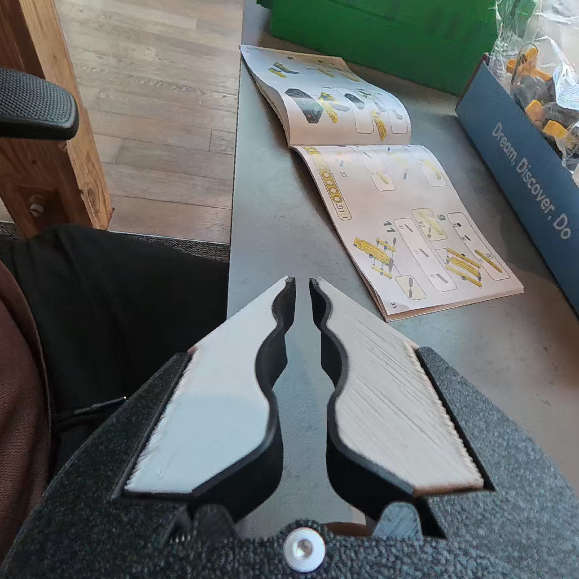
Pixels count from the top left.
Which is nearer in depth, pixel (435, 383) or pixel (485, 316)?
Answer:
pixel (435, 383)
How far away from the viewer does pixel (501, 498) sit? (in inches) Roughly is fine.
Answer:
2
Tell me whether pixel (116, 449) is closer to the camera than pixel (560, 170). Write 1 for yes and 0 for no.
Answer:
1
In this picture, how far from the camera is pixel (376, 334)? (in inches) Roughly is fine.
Answer:
4
how far away is pixel (485, 316) from pixel (116, 449)
(in inches) Roughly is fine.
Answer:
10
Given 4.5in, is pixel (388, 463) nearer the camera than that? Write 1 for yes and 0 for no.
Answer:
1
What's the distance between pixel (376, 334) and pixel (435, 383)? (in inches) Roughly is fine.
Answer:
1
